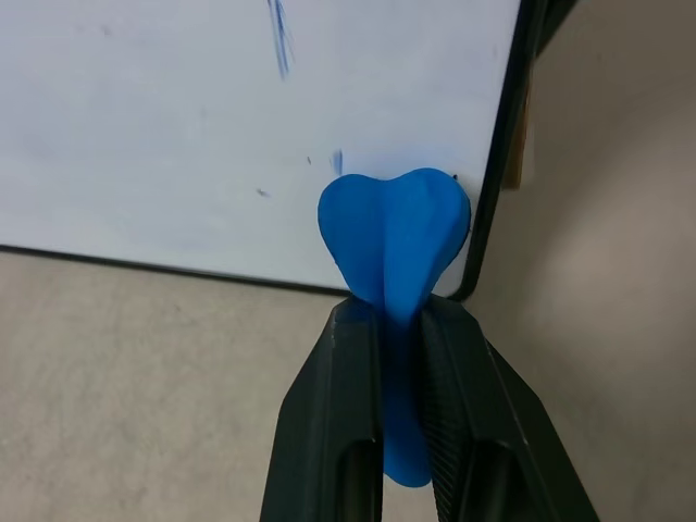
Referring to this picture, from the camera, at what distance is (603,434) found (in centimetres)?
12.2

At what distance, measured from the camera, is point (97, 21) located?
0.313 ft

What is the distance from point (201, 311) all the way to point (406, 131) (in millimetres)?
95

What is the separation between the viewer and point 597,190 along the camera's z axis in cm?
14.8

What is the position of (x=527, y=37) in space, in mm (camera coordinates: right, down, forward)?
(36, -43, 82)

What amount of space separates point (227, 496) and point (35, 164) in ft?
0.39

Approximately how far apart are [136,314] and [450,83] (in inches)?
5.08

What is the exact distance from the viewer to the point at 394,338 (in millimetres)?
85

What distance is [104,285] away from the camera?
159 millimetres

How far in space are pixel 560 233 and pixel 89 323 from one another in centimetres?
16.9

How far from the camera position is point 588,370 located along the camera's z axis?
129 mm

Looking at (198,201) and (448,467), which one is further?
(198,201)

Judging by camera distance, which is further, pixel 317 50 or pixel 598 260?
pixel 598 260

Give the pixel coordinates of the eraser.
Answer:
[394,227]

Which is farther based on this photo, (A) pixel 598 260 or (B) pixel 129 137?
(A) pixel 598 260

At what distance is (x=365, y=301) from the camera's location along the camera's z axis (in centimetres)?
8.8

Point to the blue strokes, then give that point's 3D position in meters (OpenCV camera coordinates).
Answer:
(280, 38), at (-0.013, -0.048, 0.092)

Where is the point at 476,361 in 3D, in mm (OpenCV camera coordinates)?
(21, 16, 68)

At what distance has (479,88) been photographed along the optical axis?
91mm
